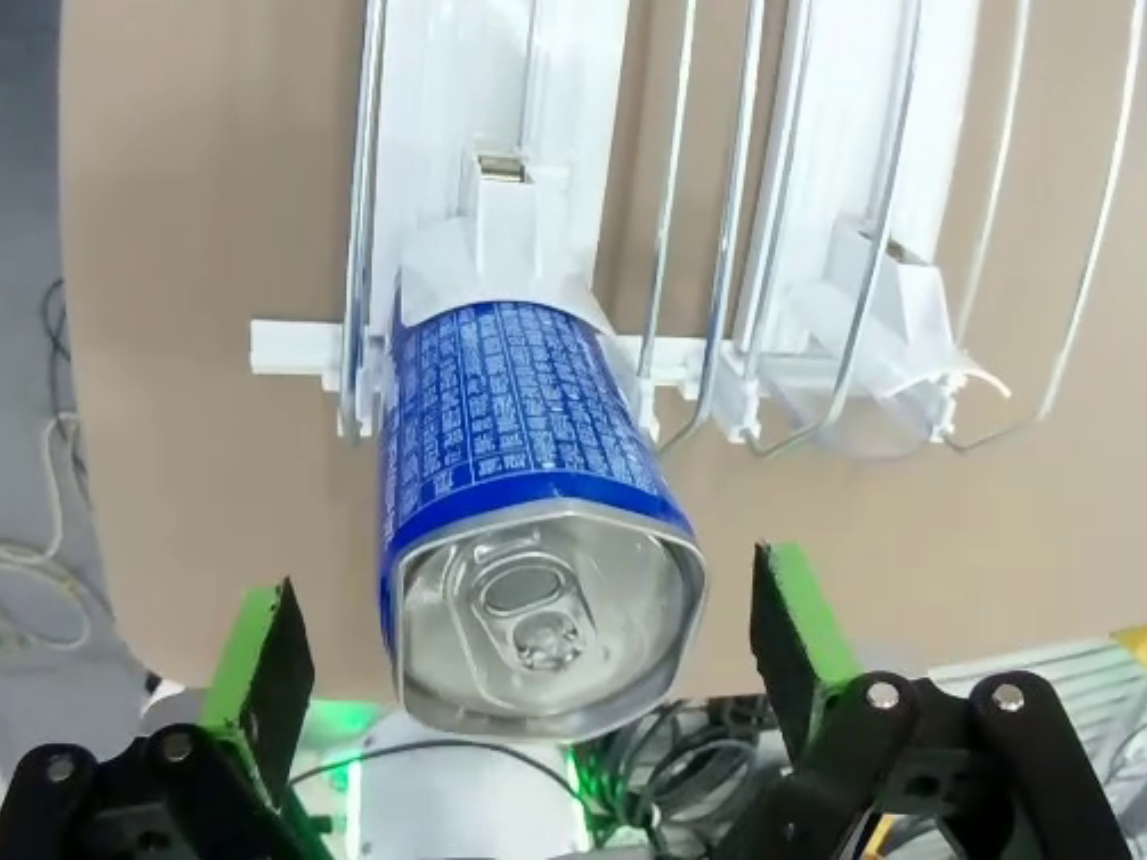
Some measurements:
The real-world width of the blue-and-white can located at column 527, row 496 is close to 4.6 cm.
Of the blue-and-white can located at column 527, row 496 and the white dispenser located at column 514, row 39, the one sitting further away is the white dispenser.
